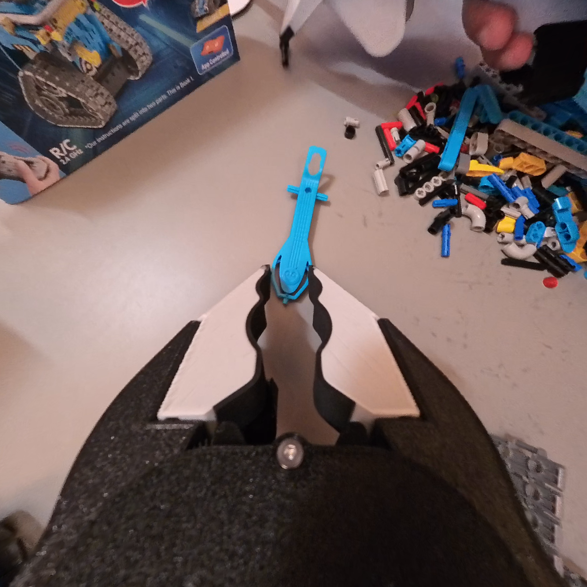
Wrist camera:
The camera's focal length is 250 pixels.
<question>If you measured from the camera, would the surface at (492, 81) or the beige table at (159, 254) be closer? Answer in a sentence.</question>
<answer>Weighing the surface at (492, 81) against the beige table at (159, 254) for camera distance, the nearer is the beige table at (159, 254).</answer>
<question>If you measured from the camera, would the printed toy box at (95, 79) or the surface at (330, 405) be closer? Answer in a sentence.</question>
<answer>Weighing the printed toy box at (95, 79) against the surface at (330, 405) for camera distance, the nearer is the surface at (330, 405).</answer>
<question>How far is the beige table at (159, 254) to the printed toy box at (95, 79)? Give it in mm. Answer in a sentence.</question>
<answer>Measured in 3D, the distance from the beige table at (159, 254) to the printed toy box at (95, 79) is 100 mm.</answer>
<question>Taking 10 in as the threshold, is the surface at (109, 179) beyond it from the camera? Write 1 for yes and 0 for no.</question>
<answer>0</answer>
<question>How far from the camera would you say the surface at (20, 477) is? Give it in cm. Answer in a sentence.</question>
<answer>The surface at (20, 477) sits 13.2 cm from the camera.</answer>
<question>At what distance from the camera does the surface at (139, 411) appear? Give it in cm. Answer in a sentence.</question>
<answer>The range from the camera to the surface at (139, 411) is 6.3 cm.</answer>
